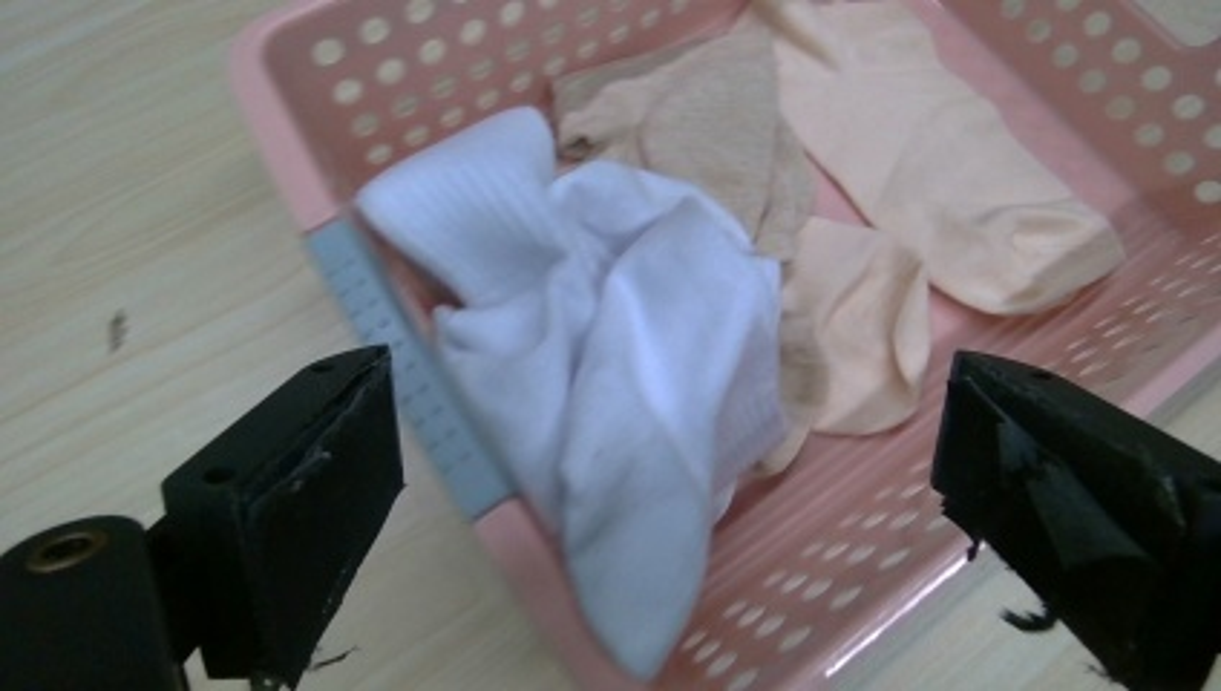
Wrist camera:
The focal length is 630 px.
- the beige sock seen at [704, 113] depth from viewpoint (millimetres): 230
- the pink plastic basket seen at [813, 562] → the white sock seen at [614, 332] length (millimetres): 96
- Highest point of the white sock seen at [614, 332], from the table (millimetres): 83
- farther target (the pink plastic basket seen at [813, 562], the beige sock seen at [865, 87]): beige sock
